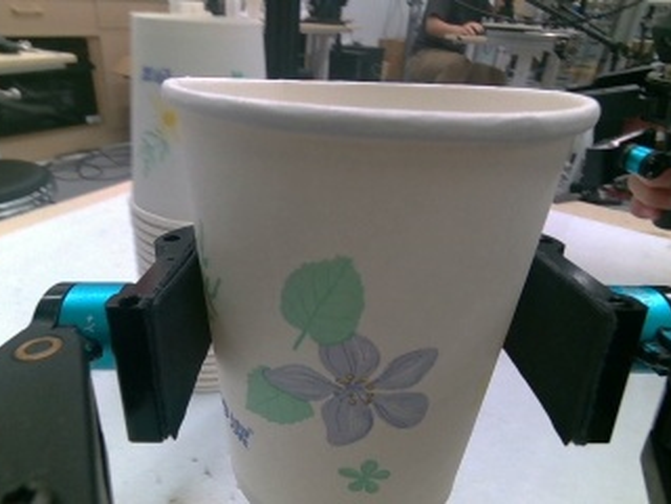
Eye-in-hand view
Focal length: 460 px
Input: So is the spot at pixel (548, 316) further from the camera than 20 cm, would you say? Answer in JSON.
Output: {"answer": false}
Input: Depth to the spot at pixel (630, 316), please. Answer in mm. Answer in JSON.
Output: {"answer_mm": 72}
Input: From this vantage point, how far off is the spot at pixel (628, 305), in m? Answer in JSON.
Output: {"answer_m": 0.073}
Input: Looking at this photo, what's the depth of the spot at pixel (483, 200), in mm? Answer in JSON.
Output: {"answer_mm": 63}
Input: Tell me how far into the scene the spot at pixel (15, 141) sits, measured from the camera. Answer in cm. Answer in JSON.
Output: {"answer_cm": 220.6}
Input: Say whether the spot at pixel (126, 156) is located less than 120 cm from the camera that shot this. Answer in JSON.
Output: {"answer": false}
